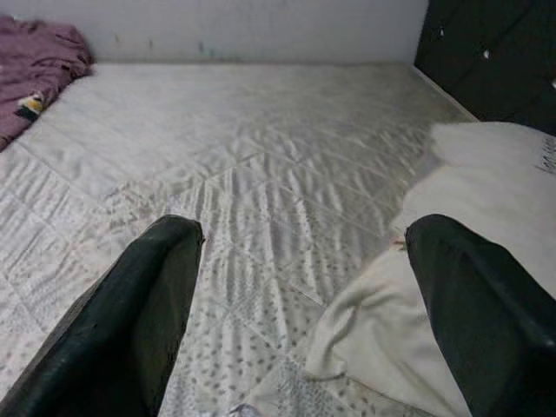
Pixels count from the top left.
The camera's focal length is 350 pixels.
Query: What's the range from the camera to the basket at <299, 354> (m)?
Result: Basket not found
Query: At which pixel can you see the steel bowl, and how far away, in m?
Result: Not in frame
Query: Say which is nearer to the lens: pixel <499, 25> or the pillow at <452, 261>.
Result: pillow at <452, 261>
